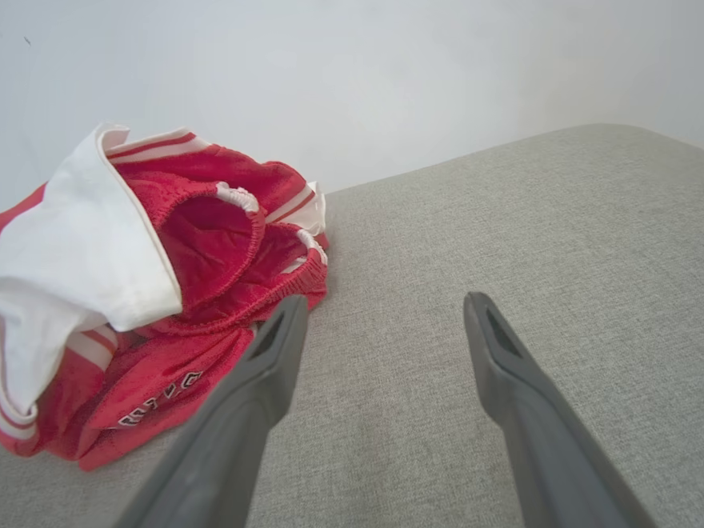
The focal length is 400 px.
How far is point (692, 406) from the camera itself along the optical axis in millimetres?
137

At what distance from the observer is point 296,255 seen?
250mm

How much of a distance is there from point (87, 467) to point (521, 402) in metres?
0.220

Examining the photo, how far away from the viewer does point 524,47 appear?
0.543 metres

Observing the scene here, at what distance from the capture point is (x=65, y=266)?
184 mm

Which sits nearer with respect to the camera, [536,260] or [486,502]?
[486,502]

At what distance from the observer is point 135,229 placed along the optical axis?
19.5 centimetres

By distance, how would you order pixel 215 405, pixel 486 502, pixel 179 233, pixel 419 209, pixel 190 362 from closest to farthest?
pixel 215 405, pixel 486 502, pixel 190 362, pixel 179 233, pixel 419 209

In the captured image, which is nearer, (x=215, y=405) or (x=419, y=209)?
(x=215, y=405)

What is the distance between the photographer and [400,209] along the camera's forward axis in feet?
1.150

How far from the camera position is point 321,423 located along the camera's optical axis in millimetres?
187

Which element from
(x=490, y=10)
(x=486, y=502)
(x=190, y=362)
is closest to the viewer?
(x=486, y=502)

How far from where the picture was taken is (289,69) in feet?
1.831

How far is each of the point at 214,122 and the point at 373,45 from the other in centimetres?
24.4

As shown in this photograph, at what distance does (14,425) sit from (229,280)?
110 mm

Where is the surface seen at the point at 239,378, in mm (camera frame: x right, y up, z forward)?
(-23, -24, 83)

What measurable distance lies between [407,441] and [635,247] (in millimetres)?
184

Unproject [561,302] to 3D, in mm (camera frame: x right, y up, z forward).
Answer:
(116, -21, 202)

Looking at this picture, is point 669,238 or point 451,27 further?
point 451,27

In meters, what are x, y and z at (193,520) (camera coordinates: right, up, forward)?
(-0.023, -0.037, 0.055)

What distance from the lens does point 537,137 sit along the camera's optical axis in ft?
1.461

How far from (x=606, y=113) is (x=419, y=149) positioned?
11.81 inches

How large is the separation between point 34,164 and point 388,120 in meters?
0.513
